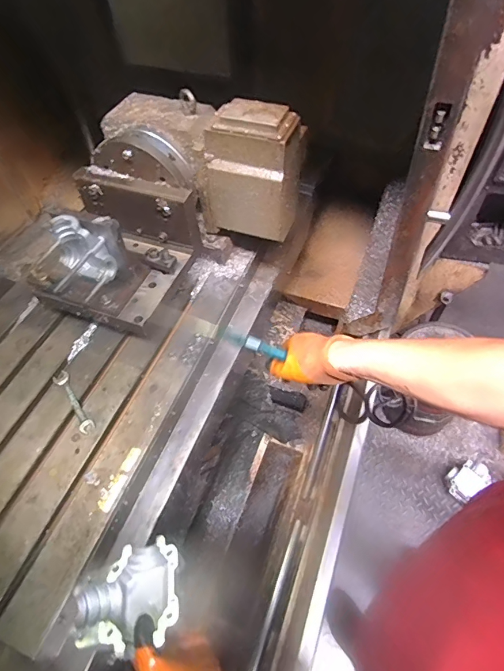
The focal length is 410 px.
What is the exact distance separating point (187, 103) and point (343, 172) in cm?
114.0

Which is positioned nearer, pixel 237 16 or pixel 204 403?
pixel 204 403

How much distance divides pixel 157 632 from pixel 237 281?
0.834 meters

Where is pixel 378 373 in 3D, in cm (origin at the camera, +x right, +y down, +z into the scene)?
(15.8, 4.8, 50.0)

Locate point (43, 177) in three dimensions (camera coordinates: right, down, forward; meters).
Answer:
(-1.093, -0.830, 2.157)

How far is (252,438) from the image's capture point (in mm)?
1411

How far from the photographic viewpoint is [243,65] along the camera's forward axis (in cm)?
178.1

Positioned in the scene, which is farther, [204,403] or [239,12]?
[239,12]

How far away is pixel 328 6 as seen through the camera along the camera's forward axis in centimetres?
151.0

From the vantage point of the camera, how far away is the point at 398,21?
1.395 metres

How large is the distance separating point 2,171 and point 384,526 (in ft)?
7.452

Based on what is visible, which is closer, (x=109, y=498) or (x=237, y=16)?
(x=109, y=498)

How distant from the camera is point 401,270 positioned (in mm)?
906

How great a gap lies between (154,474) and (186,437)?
0.110 m

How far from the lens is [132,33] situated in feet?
6.428

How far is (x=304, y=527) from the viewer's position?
0.884 metres

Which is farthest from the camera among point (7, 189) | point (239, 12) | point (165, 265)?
point (7, 189)

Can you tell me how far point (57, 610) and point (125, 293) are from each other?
24.75 inches

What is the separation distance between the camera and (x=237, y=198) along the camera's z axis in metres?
1.001

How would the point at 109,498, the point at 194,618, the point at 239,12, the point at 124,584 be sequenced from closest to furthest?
the point at 124,584, the point at 109,498, the point at 194,618, the point at 239,12

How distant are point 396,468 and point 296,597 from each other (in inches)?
34.88

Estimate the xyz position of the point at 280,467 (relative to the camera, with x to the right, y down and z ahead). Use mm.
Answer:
(112, 522, 1595)

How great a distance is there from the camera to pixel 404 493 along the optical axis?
149.3 centimetres
